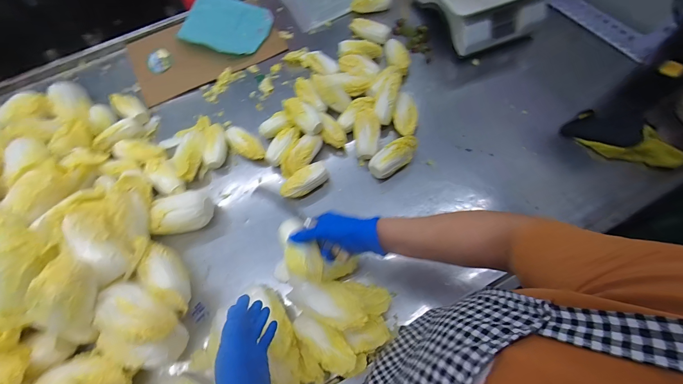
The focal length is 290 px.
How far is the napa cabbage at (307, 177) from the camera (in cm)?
64.1
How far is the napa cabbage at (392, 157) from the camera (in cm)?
64.1
